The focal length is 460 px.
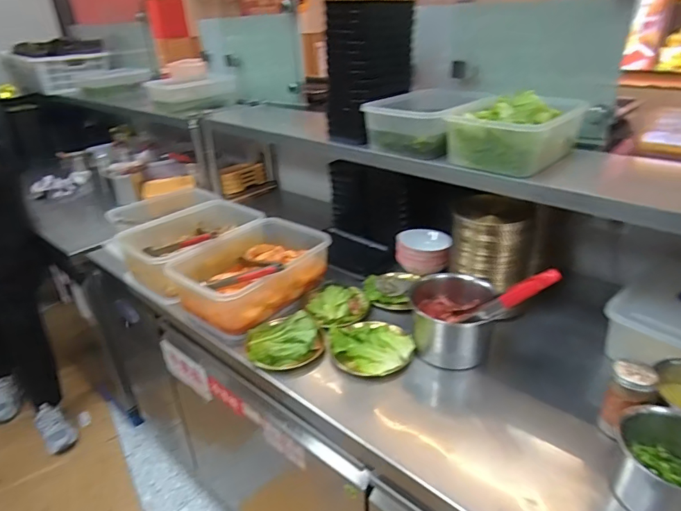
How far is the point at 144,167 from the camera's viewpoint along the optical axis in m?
1.72

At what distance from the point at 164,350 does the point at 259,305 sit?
1.217 feet

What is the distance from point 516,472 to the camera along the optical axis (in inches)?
29.01

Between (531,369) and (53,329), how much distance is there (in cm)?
175.9

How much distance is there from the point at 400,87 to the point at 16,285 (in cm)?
142.8

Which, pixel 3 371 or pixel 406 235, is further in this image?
pixel 3 371

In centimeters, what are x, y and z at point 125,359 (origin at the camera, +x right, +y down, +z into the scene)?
(-74.6, 36.2, 158.5)

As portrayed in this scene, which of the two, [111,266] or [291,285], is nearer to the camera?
[291,285]

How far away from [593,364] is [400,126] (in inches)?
25.08

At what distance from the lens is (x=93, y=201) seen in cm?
220.1

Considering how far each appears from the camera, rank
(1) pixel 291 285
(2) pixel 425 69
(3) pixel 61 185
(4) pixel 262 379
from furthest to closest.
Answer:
(3) pixel 61 185 > (2) pixel 425 69 > (1) pixel 291 285 > (4) pixel 262 379

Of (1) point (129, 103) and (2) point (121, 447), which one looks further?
(1) point (129, 103)

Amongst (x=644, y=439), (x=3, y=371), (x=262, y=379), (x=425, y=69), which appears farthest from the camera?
(x=3, y=371)

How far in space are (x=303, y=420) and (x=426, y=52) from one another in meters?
0.98

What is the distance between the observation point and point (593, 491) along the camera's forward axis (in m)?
0.66

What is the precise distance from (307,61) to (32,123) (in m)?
1.53

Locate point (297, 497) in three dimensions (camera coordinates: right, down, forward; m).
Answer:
(-0.118, 0.662, 1.254)

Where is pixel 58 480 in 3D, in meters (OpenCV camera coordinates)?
(-1.009, 0.806, 1.634)

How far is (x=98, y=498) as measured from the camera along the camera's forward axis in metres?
1.54

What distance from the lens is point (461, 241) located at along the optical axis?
993 mm

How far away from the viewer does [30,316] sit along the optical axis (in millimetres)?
1620

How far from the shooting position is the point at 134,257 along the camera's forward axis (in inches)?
43.34

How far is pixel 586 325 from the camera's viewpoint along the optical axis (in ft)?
2.95
